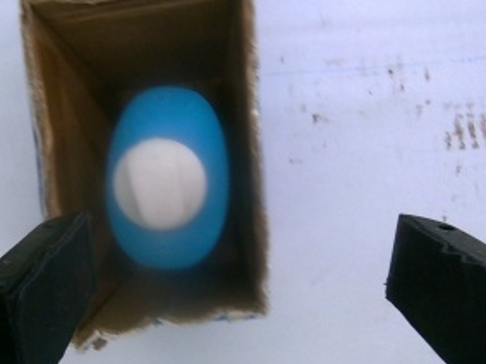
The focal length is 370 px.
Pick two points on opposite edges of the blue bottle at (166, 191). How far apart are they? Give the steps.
Actual size ~ 8.1 cm
Edge pixels: (166, 88), (166, 268)
Size in the image = 268 - 88 = 180 px
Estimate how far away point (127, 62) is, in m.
0.24
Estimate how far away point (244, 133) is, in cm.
17.5
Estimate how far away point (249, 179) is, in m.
0.17
